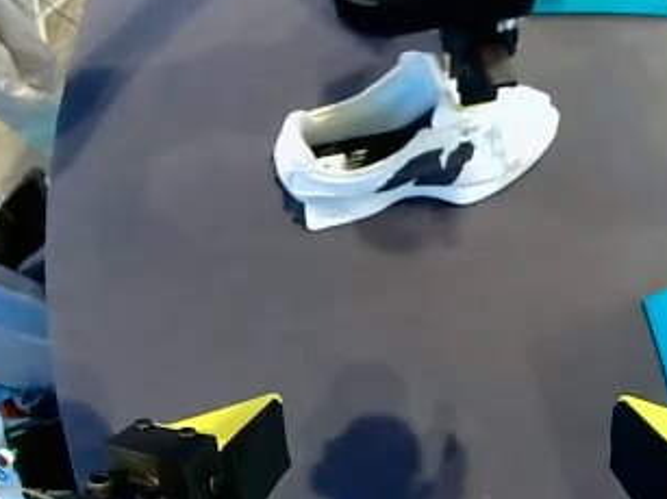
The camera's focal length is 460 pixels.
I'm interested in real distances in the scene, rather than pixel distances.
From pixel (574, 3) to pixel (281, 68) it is 403 mm.
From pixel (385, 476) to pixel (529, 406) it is 152 mm.
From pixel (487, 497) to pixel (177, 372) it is 320 mm.
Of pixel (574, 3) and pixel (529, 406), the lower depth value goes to pixel (529, 406).
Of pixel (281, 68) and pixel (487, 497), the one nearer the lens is pixel (487, 497).
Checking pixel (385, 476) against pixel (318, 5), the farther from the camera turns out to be pixel (318, 5).
